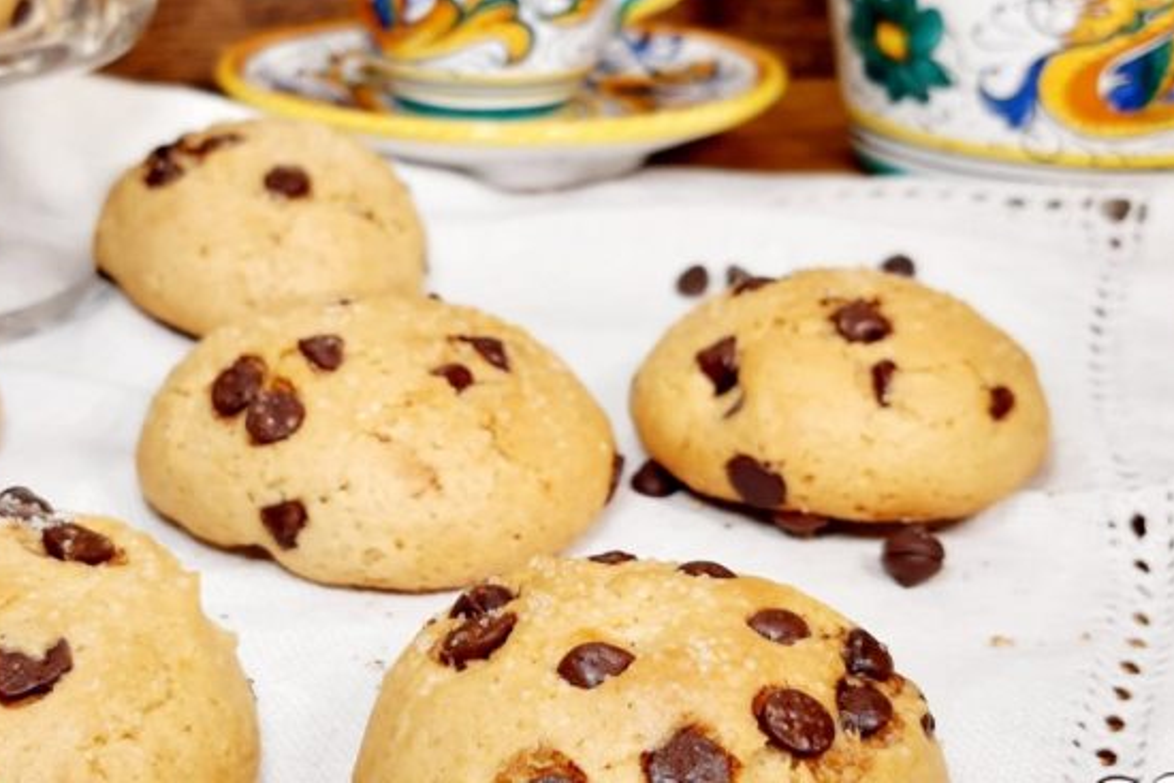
Operator: How far off is the point at 767,438 from whoever took this picture?
A. 0.654 meters B. 0.323 meters C. 0.460 meters D. 0.227 meters
Robot: C. 0.460 meters
Operator: Between the ceramic saucer near 519,150 and the point at 41,30, how far is it?
A. 0.105 meters B. 0.072 meters
Robot: A. 0.105 meters
Operator: The chocolate chip cookie near 376,442 further away than the ceramic saucer?
A. Yes B. No
Robot: B. No
